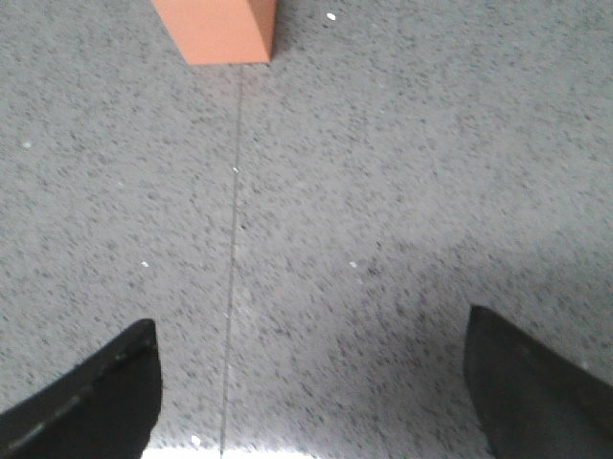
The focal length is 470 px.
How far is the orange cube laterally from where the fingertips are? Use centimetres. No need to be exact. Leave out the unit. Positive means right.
-6
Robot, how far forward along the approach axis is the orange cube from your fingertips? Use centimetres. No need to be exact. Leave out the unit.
23
